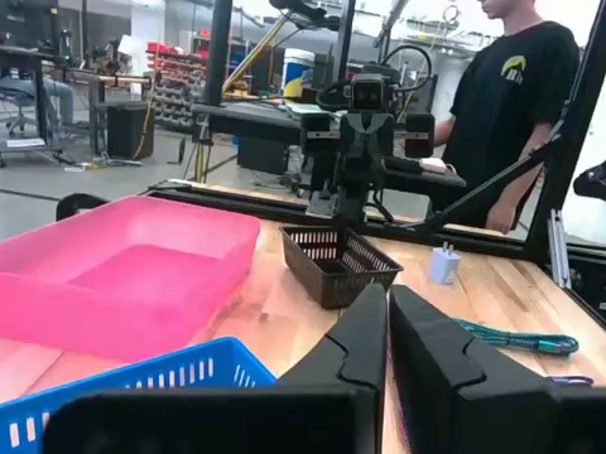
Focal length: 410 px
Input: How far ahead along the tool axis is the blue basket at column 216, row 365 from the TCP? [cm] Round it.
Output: 17
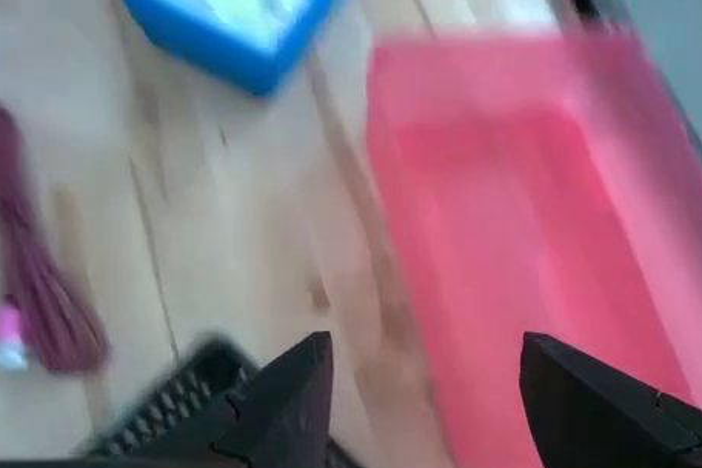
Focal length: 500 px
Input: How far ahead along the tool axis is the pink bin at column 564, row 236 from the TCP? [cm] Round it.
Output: 23
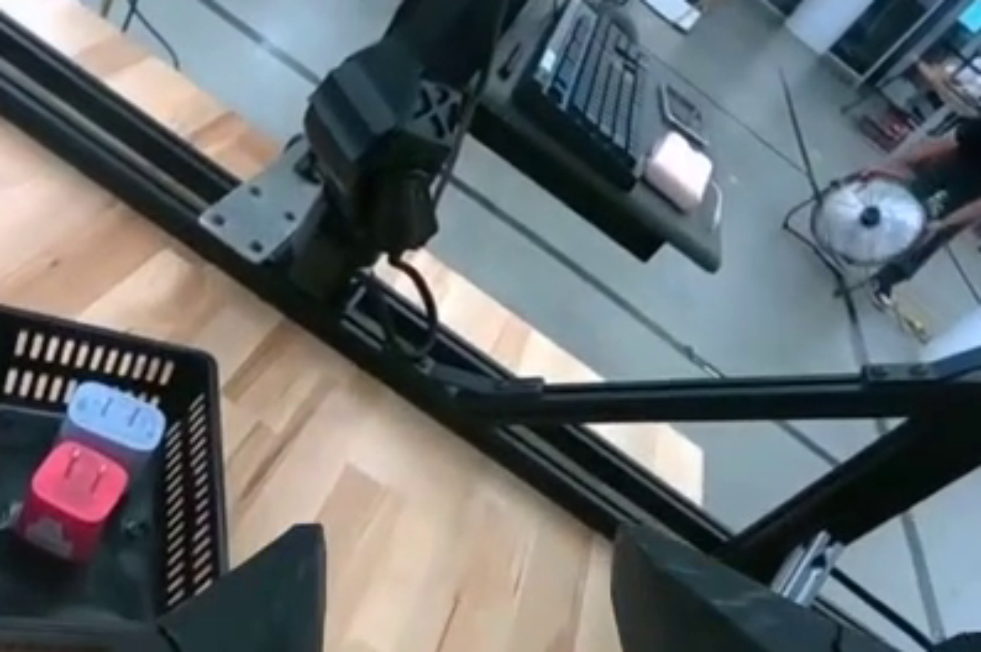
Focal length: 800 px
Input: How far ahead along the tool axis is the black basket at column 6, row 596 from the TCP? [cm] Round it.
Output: 19
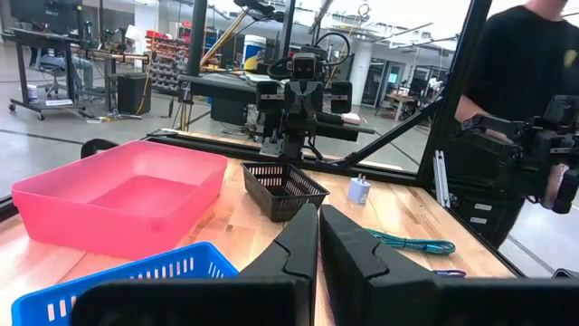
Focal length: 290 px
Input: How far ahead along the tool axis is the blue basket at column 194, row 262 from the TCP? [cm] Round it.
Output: 17
